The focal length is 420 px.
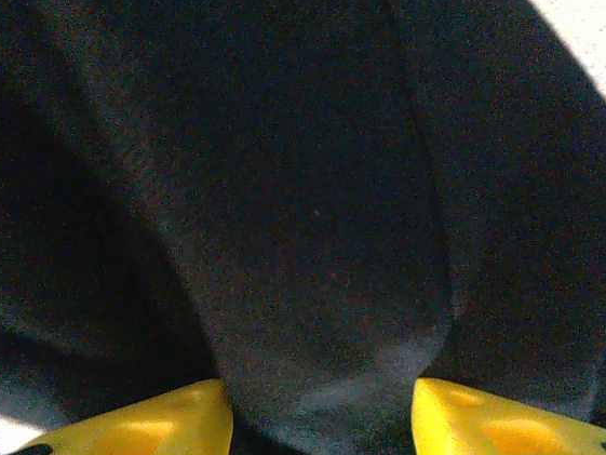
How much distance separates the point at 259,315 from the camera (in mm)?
84

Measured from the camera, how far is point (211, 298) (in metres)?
0.083

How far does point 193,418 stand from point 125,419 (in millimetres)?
12

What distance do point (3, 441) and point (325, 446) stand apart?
11.41 inches

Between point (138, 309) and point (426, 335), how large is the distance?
6.0 cm

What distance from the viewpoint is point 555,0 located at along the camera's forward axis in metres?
0.409

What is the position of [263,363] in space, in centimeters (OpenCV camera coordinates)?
(-0.8, 2.8, 8.5)

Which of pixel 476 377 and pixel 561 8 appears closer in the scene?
pixel 476 377

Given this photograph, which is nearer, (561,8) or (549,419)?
(549,419)

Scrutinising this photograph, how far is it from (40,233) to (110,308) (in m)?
0.019

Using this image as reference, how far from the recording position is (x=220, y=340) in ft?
0.276

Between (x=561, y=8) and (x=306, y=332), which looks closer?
(x=306, y=332)

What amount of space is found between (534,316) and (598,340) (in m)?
0.017

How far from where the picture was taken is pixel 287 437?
8.8 cm

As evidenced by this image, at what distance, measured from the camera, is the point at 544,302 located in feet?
0.296

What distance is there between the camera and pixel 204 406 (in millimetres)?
77

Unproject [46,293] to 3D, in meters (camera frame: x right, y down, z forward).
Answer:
(-0.047, 0.012, 0.077)

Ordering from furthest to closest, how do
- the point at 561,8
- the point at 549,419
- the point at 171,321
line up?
the point at 561,8 > the point at 171,321 > the point at 549,419

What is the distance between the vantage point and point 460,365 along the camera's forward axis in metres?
0.087

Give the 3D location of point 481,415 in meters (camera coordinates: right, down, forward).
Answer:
(0.031, 0.032, 0.070)

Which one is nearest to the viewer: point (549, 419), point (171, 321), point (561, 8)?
point (549, 419)

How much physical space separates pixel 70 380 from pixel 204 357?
1.00 inches

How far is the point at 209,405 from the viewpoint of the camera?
78 millimetres
